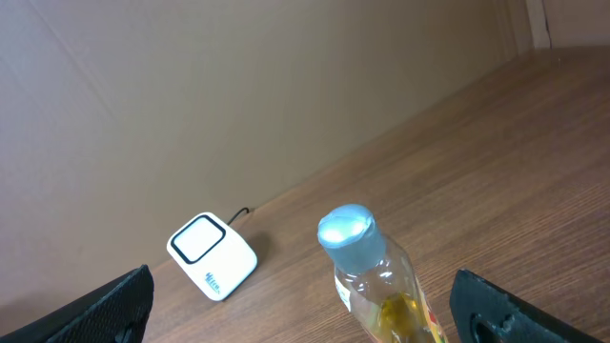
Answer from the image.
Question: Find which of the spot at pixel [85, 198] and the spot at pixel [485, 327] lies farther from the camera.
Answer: The spot at pixel [85, 198] is the farther one.

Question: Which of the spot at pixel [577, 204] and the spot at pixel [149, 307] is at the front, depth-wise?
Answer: The spot at pixel [149, 307] is the nearer one.

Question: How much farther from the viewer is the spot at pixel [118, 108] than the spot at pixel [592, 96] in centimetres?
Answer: 15.2 cm.

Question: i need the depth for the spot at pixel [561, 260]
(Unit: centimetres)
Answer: Approximately 25.0 cm.

